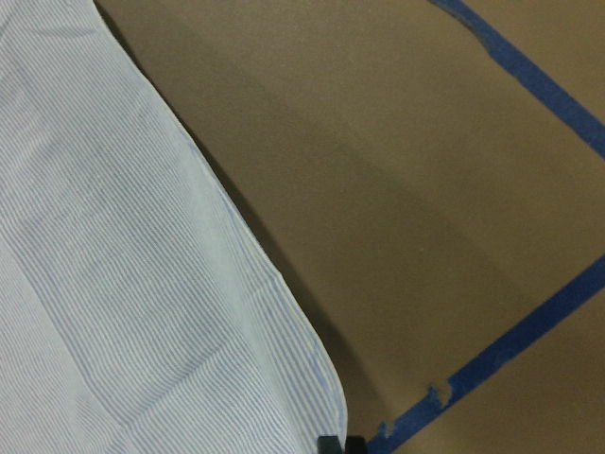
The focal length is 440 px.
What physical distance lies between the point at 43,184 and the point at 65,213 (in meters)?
0.024

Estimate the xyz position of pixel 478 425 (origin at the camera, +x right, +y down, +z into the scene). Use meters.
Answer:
(0.078, 0.089, 0.195)

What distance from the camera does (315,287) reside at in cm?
22.1

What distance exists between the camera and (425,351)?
8.02 inches

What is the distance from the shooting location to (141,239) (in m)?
0.249

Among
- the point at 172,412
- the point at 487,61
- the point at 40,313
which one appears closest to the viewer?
the point at 487,61

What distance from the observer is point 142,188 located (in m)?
0.251

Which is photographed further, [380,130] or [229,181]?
[229,181]

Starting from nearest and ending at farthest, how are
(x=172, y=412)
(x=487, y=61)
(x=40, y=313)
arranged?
(x=487, y=61) → (x=172, y=412) → (x=40, y=313)

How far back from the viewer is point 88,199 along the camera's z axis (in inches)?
10.28

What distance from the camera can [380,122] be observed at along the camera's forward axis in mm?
215

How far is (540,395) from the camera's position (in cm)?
18.9

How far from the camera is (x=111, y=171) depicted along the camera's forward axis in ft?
0.845

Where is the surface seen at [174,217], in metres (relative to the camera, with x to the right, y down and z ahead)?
(-0.072, -0.005, 0.245)

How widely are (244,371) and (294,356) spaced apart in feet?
0.162

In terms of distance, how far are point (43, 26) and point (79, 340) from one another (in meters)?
0.198

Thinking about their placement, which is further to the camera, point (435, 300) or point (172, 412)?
point (172, 412)

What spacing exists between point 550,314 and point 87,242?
0.813 feet

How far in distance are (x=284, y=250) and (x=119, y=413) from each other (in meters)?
0.131

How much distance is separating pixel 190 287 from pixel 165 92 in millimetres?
113

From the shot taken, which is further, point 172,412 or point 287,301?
point 172,412

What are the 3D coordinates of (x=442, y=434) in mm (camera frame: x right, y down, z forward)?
(64, 96, 200)

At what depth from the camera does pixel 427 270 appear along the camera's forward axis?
0.673ft
